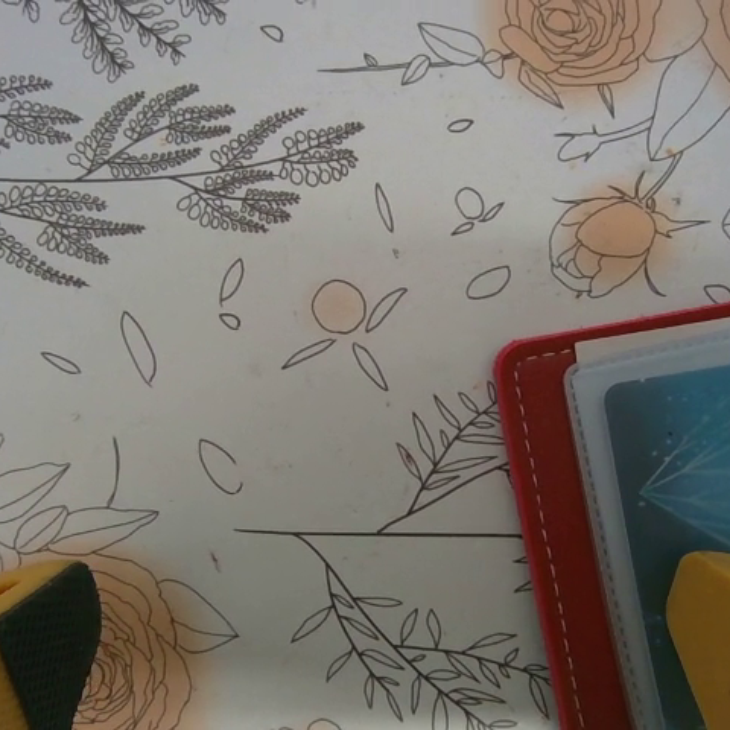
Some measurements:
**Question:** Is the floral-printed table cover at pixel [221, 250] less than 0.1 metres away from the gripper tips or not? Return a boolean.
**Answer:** True

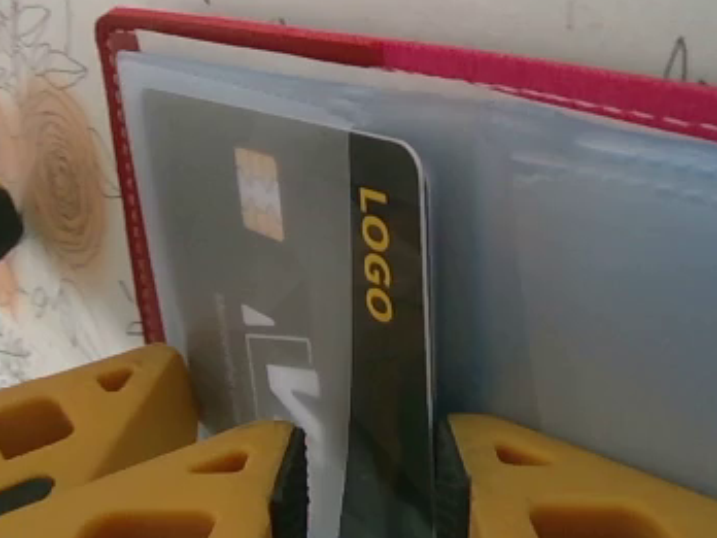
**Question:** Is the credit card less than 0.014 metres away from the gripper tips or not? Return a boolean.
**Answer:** False

